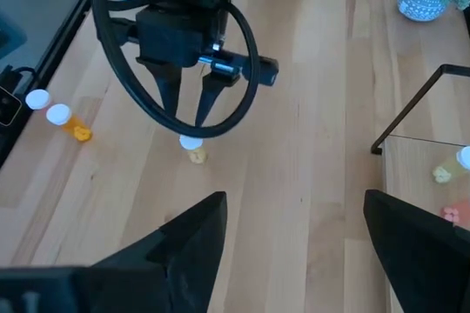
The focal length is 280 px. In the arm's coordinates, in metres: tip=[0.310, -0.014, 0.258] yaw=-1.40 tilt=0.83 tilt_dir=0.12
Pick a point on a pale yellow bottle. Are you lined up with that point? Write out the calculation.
Pale yellow bottle: pixel (467, 161)
Spot straight below the gripper: (267, 268)
Gap right in the picture ~ 0.214 m
Gap up in the picture ~ 0.101 m
Picture right, in the arm's axes = (cos(yaw), sin(yaw)) = (cos(-1.40), sin(-1.40)) = (0.170, -0.985)
Picture up, in the arm's axes = (-sin(yaw), cos(yaw)) = (0.985, 0.170)
Move = gap right * picture right + gap up * picture up = 0.214 * (0.170, -0.985) + 0.101 * (0.985, 0.170) = (0.136, -0.194) m
New position = tip + move = (0.310, -0.014) + (0.136, -0.194) = (0.446, -0.208) m
Length of the move = sqrt(0.136**2 + (-0.194)**2) = 0.237 m
Lined up (within 0.02 m)? 0.237 >= 0.02, so no
